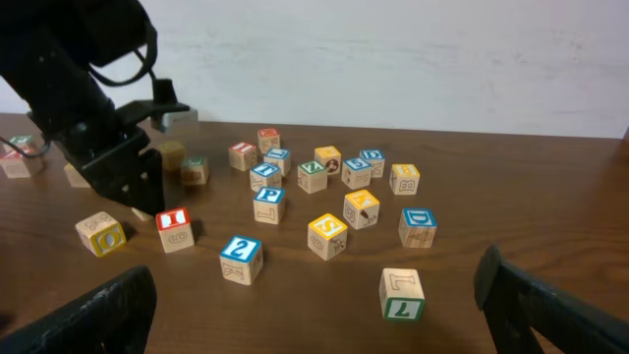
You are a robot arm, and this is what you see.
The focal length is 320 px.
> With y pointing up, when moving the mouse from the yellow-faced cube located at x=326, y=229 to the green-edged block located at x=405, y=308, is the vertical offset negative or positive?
negative
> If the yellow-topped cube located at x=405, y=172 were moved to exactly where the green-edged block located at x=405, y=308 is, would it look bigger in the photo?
yes
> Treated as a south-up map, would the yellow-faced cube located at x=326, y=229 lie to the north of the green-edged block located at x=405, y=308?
no
